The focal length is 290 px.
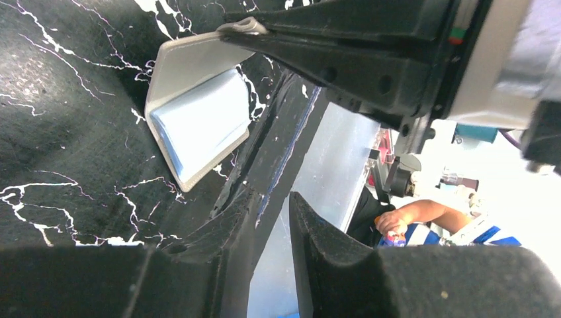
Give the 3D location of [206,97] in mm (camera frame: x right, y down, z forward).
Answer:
(-60, -56, 249)

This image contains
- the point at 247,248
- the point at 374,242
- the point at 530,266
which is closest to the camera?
the point at 530,266

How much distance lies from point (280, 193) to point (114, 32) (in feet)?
0.998

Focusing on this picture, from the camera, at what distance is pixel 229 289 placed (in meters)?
0.075

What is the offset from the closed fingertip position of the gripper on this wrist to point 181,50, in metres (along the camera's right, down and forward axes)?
(-0.054, -0.084, 0.021)

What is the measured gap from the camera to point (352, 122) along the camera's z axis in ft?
2.108

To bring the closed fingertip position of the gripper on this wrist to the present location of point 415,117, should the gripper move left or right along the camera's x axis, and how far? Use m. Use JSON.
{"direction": "right", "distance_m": 0.063}

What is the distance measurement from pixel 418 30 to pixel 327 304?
102mm

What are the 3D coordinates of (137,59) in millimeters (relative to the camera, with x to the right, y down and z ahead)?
(-99, -74, 204)

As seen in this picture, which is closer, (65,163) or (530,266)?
(530,266)

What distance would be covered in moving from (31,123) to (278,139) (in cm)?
27.7

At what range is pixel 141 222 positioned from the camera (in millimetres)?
243

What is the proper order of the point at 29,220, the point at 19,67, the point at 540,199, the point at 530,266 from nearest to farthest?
the point at 530,266, the point at 19,67, the point at 29,220, the point at 540,199

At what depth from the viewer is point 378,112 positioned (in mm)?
164

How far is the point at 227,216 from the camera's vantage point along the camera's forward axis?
10.5 cm

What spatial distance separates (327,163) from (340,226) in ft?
0.933

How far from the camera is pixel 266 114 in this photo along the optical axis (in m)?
0.361

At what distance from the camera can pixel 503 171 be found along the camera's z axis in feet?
7.230

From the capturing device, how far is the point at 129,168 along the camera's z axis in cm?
22.0

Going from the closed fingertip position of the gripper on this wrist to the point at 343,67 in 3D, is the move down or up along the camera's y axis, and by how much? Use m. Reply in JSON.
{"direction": "up", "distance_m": 0.063}

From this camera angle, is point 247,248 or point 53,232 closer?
point 247,248

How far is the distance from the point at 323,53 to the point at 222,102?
14.5 centimetres

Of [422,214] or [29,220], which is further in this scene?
[422,214]

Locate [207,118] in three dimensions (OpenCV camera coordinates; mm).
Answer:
(-61, -39, 258)

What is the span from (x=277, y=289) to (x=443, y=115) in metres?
0.485

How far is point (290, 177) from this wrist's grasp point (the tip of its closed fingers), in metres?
0.303

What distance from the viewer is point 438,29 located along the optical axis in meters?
0.108
